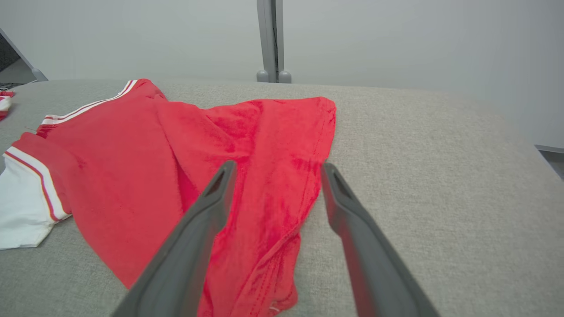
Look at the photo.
<question>How far is the spot at [309, 256] from me, looking through this camera?
A) 9.9 cm
B) 18.1 cm</question>
<answer>B)</answer>
<question>Would the spot at [518, 207] be farther from the viewpoint than the spot at [169, 68]?
A) No
B) Yes</question>
<answer>A)</answer>
<question>dist the spot at [194, 293] to the spot at [309, 256]?
A) 3.9 cm
B) 25.8 cm
C) 13.7 cm
D) 7.3 cm</question>
<answer>C)</answer>
<question>Report the depth value at the spot at [439, 62].
A) 54.1 cm
B) 21.1 cm
C) 33.8 cm</question>
<answer>A)</answer>
